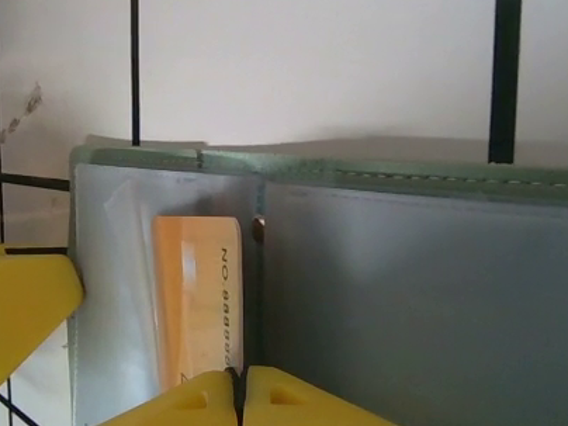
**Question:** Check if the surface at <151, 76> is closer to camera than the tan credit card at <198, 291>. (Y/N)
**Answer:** N

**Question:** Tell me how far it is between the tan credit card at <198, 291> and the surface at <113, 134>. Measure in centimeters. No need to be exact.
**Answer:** 7

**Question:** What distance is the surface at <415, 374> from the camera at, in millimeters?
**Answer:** 97

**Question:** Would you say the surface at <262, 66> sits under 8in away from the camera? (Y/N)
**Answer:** Y

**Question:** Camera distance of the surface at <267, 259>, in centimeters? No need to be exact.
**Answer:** 12

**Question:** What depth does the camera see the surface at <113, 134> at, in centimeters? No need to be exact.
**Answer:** 16

